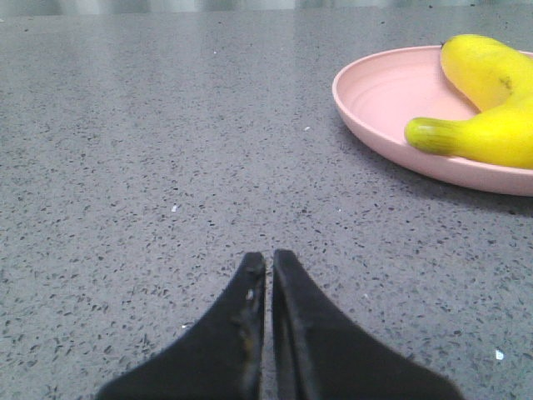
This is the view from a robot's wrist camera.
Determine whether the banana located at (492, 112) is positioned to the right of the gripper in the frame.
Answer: Yes
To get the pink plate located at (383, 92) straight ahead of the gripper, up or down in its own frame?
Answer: Shift up.
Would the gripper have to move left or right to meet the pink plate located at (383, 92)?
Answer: From what I can see, right.
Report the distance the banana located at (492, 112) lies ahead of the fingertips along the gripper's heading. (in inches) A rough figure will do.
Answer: About 4 in along the axis.
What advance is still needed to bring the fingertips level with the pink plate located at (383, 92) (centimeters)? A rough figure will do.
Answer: 23 cm more.
